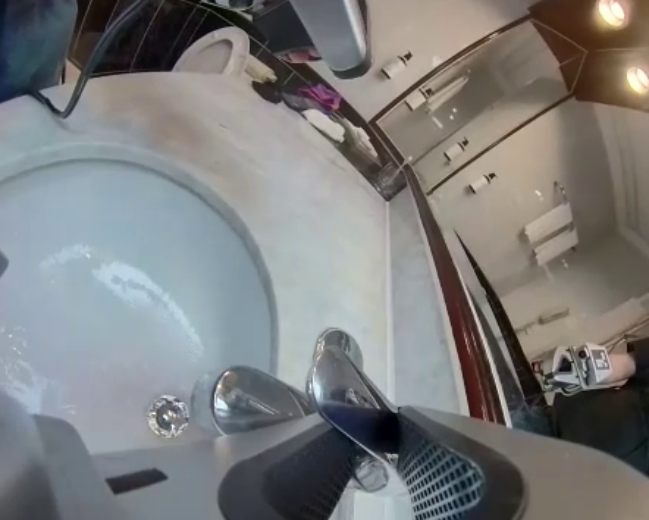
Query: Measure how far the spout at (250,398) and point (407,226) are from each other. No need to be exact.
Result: approx. 52 centimetres
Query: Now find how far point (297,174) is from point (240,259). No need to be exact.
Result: approx. 26 centimetres
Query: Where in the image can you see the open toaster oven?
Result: I can't see the open toaster oven here.
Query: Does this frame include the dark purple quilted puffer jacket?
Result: no
